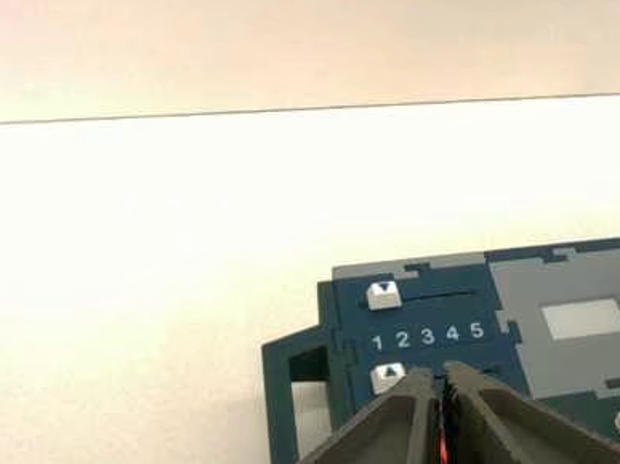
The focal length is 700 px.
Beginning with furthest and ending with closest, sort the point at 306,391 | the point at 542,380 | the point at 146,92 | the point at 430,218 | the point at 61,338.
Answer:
the point at 146,92
the point at 430,218
the point at 61,338
the point at 306,391
the point at 542,380

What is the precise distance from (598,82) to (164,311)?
18.45 inches

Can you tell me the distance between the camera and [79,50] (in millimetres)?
625

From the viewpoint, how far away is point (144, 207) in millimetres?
602

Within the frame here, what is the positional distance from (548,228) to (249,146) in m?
0.276

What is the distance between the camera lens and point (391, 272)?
43.4 cm

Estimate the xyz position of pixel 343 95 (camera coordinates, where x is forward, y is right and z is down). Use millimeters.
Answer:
(671, 34, -130)

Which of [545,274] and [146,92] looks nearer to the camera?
[545,274]

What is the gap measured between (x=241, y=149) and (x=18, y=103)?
201mm

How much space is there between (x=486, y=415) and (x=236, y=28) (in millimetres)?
558

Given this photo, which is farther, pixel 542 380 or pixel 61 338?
pixel 61 338

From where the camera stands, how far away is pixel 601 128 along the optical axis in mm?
650

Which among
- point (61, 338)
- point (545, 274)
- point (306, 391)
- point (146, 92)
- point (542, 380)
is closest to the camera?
point (542, 380)

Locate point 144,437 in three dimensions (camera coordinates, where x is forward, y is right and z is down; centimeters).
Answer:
(46.3, -10.7, 13.6)

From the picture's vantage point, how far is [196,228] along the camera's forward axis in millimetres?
584

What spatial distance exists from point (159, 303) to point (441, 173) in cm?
26.5

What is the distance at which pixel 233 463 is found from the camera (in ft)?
1.469

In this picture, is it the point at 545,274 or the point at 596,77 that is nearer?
the point at 545,274

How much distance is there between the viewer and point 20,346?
1.688 feet

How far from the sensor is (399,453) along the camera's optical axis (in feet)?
0.306

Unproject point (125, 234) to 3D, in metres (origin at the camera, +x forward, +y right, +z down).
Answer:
(0.582, -0.146, 0.003)

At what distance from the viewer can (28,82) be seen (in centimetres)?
64.5

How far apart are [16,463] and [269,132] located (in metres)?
0.349
